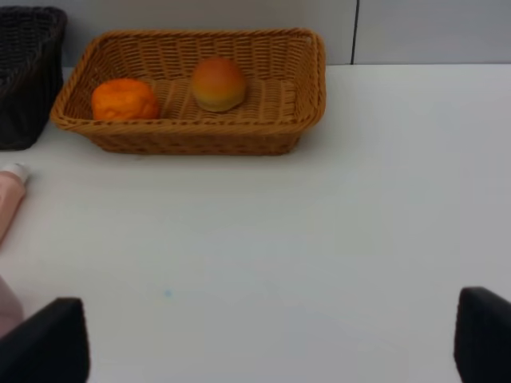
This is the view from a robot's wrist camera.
How long is the tan basket @ (191, 137) (centimeters)? Roughly is fine. Leave out the unit.
=> 29
